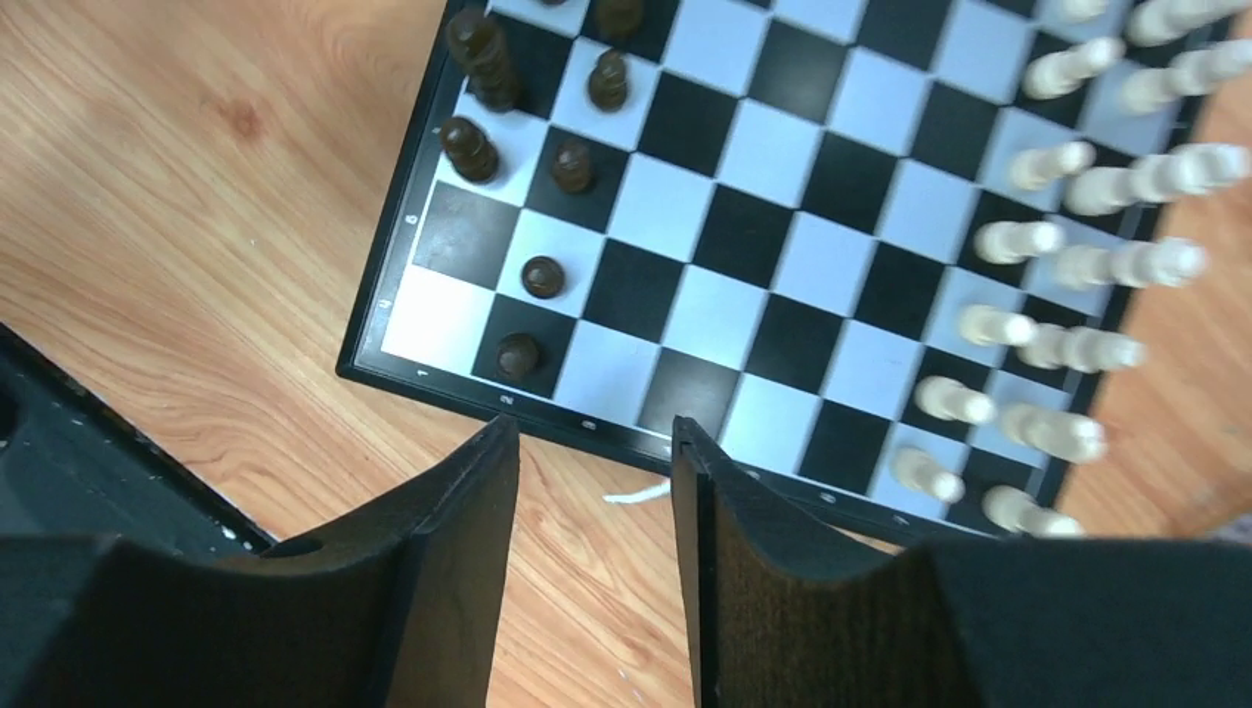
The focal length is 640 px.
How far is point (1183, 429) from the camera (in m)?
0.271
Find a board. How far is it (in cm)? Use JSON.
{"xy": [820, 129], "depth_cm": 23.2}
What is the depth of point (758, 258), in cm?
23.5
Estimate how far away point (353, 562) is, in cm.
6.3
